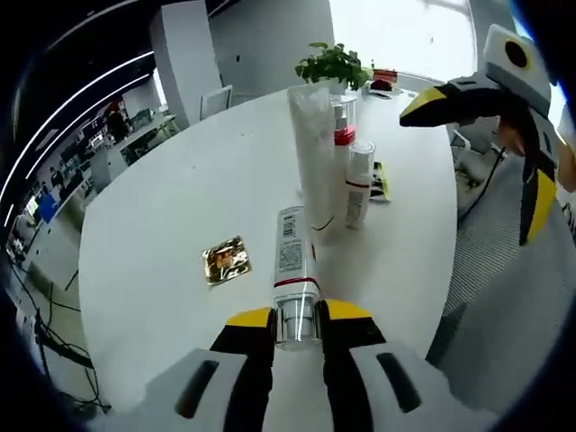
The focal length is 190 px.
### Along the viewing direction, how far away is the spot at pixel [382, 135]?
46.3 centimeters.

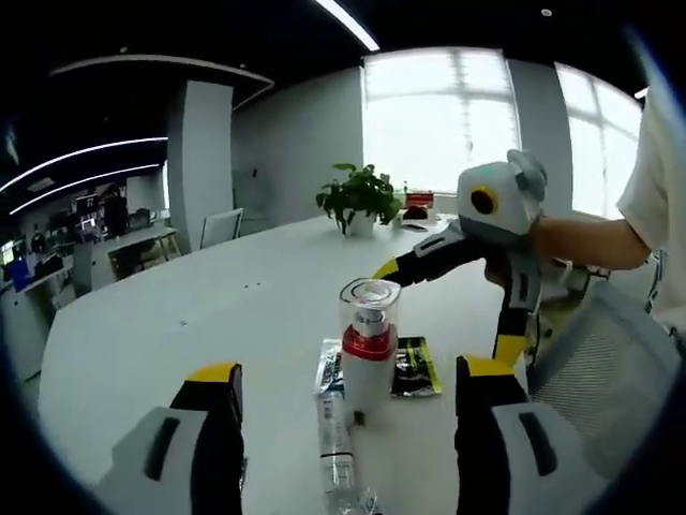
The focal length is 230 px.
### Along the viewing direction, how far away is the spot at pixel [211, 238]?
103.5 centimeters.

